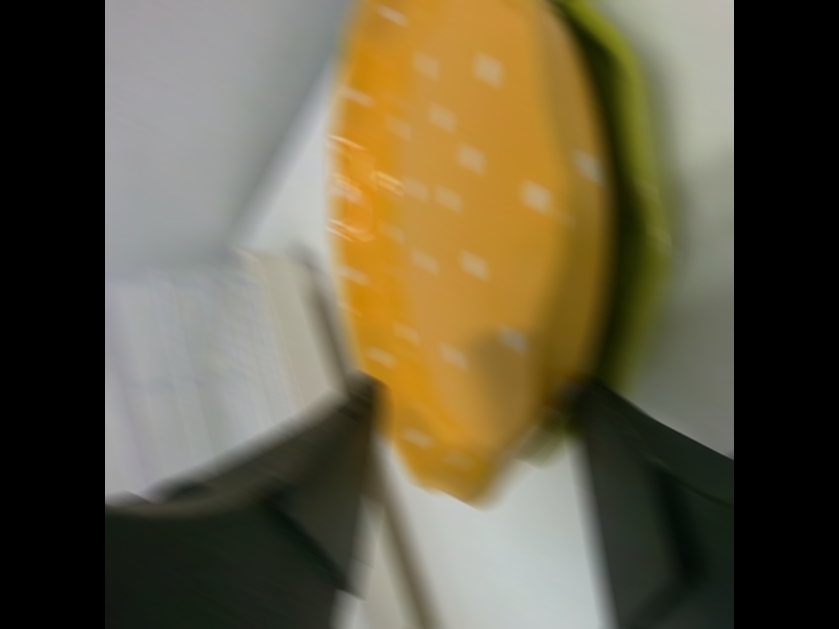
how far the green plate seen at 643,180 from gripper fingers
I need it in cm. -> about 7.1 cm
